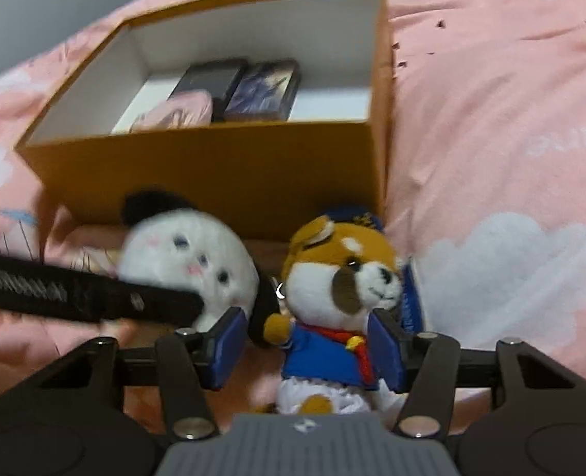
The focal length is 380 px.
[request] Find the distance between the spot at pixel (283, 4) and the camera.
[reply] approx. 32.8 centimeters
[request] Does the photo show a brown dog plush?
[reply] yes
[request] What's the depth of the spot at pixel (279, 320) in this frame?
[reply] approx. 17.6 centimeters
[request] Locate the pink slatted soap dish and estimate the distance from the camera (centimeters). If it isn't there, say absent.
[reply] absent
